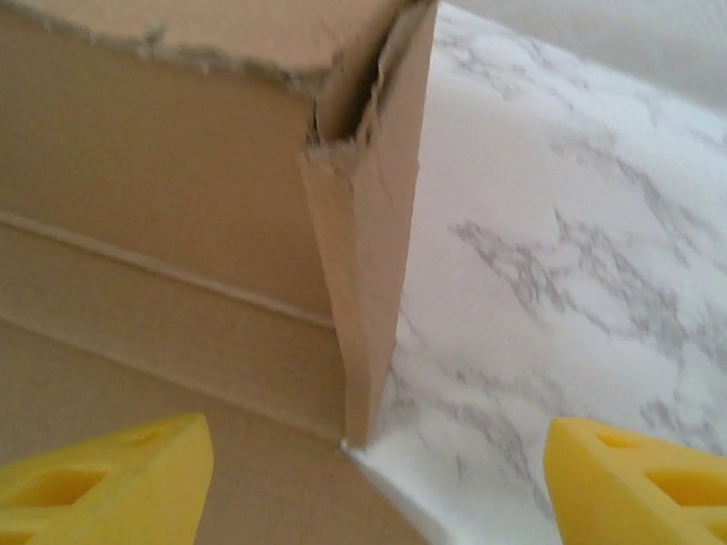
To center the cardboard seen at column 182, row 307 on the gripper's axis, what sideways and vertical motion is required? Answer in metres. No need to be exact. 0.09 m to the left / 0.05 m down
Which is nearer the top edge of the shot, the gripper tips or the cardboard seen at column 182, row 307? the cardboard seen at column 182, row 307
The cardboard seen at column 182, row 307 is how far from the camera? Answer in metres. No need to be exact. about 0.22 m
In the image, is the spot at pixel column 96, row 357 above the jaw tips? yes
